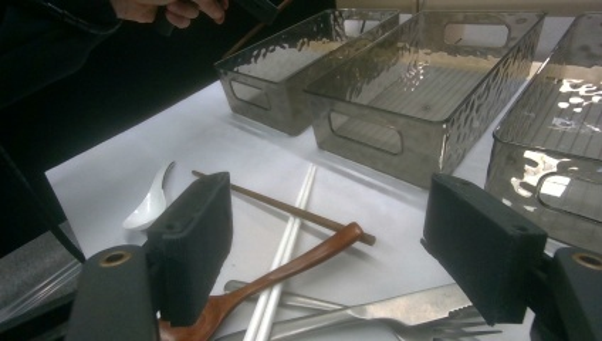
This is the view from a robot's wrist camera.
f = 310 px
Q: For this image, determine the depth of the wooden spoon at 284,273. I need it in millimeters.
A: about 230 millimeters
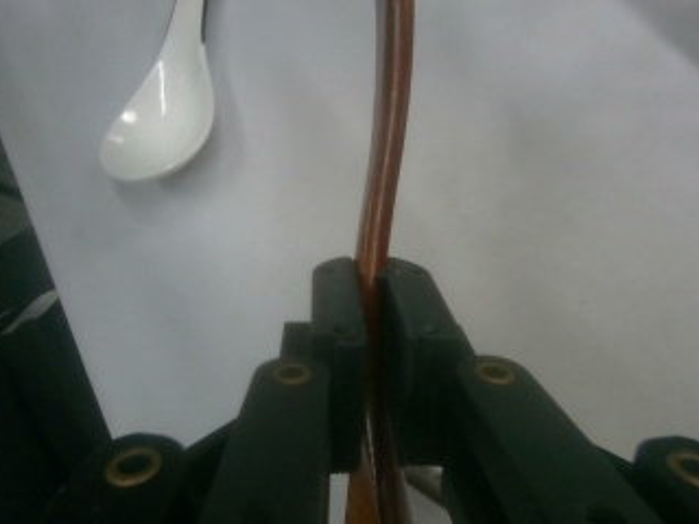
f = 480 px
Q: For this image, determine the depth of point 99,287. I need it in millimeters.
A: about 176 millimeters
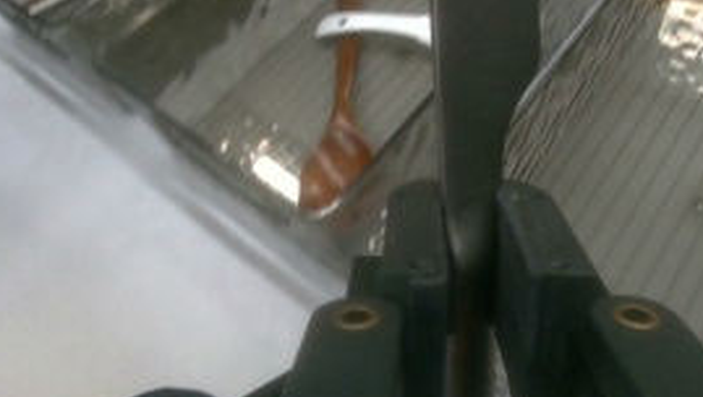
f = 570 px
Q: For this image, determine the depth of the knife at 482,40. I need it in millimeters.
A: about 78 millimeters
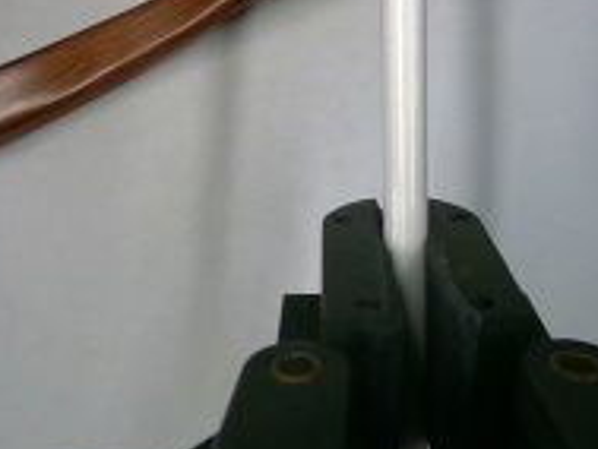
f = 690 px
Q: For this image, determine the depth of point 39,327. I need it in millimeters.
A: about 166 millimeters
